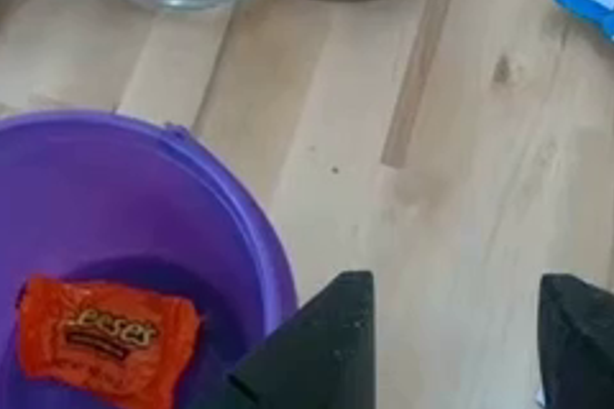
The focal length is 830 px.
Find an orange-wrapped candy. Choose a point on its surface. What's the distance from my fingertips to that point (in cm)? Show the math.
Where the fingertips would meet: at (463, 309), depth ~ 11.0 cm
Orange-wrapped candy: at (108, 333), depth ~ 35.0 cm
Forward = object depth - fingertip depth = 35.0 - 11.0 = 24.0 cm
Right of the fingertips ~ -12.8 cm
Down from the fingertips ~ 5.3 cm
Straight-line distance = sqrt(forward**2 + right**2 + down**2) = sqrt(24.0**2 + (-12.8)**2 + 5.3**2) = 27.7 cm
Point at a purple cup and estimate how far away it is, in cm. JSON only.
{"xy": [80, 195], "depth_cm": 32.6}
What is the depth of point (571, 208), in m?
0.404
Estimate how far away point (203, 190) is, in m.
0.291
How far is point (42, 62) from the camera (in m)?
0.417
